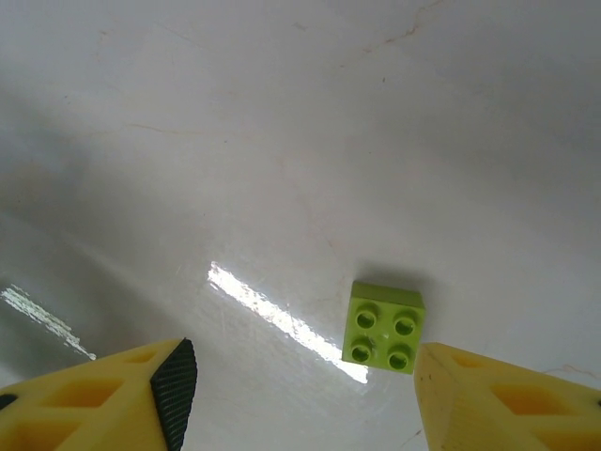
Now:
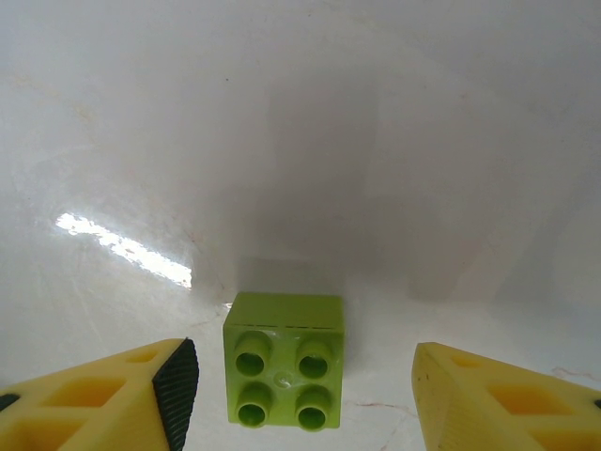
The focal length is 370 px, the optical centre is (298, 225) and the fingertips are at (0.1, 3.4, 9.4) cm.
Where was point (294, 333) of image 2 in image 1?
[394, 306]
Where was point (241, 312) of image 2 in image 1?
[359, 291]
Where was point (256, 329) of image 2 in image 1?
[371, 301]
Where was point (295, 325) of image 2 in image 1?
[395, 302]
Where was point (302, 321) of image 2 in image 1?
[399, 301]
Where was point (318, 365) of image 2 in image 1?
[407, 327]
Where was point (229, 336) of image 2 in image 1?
[353, 303]
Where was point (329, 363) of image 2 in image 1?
[413, 327]
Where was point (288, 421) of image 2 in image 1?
[383, 363]
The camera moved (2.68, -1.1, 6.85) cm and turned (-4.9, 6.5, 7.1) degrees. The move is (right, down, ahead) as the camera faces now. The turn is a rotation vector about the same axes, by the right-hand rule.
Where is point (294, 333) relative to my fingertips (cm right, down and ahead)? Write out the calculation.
Same point in image 1: (394, 306)
Lens distortion: small
Corrected for the turn = (394, 306) rotated by (4.9, -6.5, -7.1) degrees = (356, 263)
Shift in y = 263 - 333 = -70 px
Pixels from centre = 263 - 225 = 38 px
Depth = (focal length * move down - pixels from centre * move ahead) / shift = (370 * (-1.1) - 38 * 6.85) / (-70) = (-407 - 260.3) / (-70) = -667.3 / (-70) = 9.5 cm
Right of the camera = (x - centre x) * depth / focal length = (294 - 298) * 9.5 / 370 = -0.1 cm
Down from the camera = (y - centre y) * depth / focal length = (333 - 225) * 9.5 / 370 = 2.8 cm
From the fingertips = (right, down, depth) - fingertips = (-0.1, 2.8, 9.5) - (0.1, 3.4, 9.4) = (-0.2, -0.6, 0.1) cm
Between the fingers? yes
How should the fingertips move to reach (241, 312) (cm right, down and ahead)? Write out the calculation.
Same point in image 1: (359, 291)
Lens distortion: small
Corrected for the turn = (359, 291) rotated by (4.9, -6.5, -7.1) degrees = (322, 253)
Shift in x = 322 - 241 = 81 px
Pixels from centre = 322 - 298 = 24 px
Depth = (focal length * move right - pixels from centre * move ahead) / shift = (370 * 2.68 - 24 * 6.85) / 81 = (991.6 - 164.4) / 81 = 827.2 / 81 = 10.2 cm
Right of the camera = (x - centre x) * depth / focal length = (241 - 298) * 10.2 / 370 = -1.6 cm
Down from the camera = (y - centre y) * depth / focal length = (312 - 225) * 10.2 / 370 = 2.4 cm
From the fingertips = (right, down, depth) - fingertips = (-1.6, 2.4, 10.2) - (0.1, 3.4, 9.4) = (-1.7, -1.0, 0.8) cm
Between the fingers? maybe
